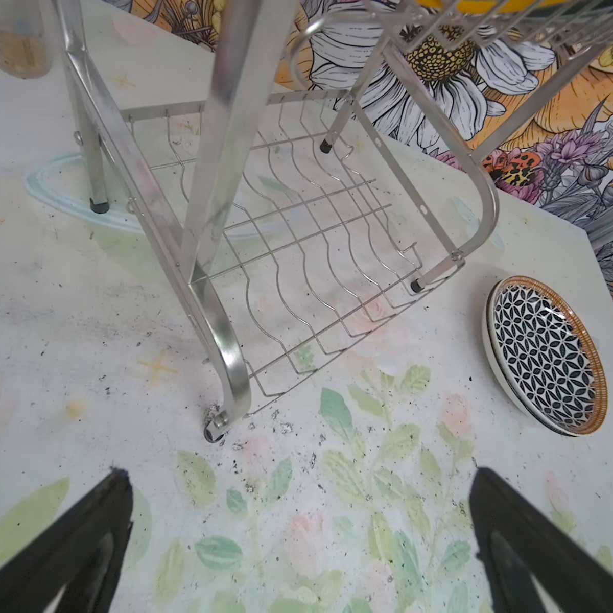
the dish rack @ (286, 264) L/R of the jaws - Left.
approach-axis distance from the gripper tips to the dish rack - 30.1 cm.
